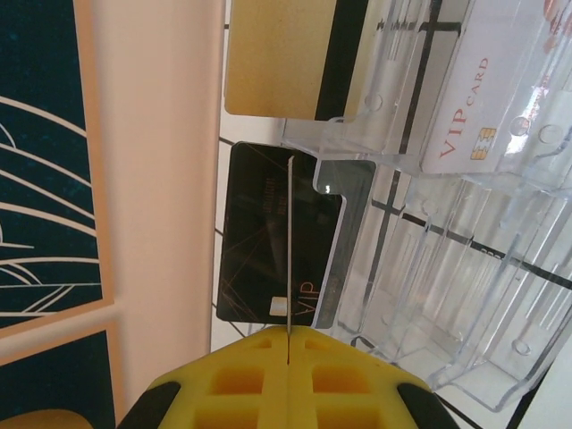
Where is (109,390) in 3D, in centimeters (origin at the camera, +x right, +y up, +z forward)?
(-21.1, -20.9, 42.2)

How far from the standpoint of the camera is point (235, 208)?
13.8cm

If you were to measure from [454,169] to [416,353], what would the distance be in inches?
5.56

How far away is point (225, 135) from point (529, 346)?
11.08 inches

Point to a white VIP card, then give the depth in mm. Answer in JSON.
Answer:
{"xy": [474, 107], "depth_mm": 111}

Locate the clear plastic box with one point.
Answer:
(465, 268)

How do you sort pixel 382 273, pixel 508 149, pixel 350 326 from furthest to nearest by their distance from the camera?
pixel 350 326, pixel 382 273, pixel 508 149

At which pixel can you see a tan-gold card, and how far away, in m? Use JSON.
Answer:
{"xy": [277, 58], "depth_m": 0.115}

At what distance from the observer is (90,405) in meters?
0.414

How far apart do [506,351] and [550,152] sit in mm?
99

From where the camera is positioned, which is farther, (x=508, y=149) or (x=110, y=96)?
(x=110, y=96)

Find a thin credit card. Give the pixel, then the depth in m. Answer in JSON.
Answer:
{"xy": [255, 241], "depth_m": 0.145}

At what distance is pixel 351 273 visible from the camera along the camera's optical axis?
24.7 centimetres

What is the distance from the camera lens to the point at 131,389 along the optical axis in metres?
0.443

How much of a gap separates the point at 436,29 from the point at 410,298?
0.148 meters

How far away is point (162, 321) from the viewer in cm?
43.2

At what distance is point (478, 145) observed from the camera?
0.121m

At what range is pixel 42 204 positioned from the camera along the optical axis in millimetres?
303

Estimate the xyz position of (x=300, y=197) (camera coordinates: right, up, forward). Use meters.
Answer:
(0.006, 0.007, 0.135)

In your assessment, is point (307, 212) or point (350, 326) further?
point (350, 326)

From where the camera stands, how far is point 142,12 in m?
0.294
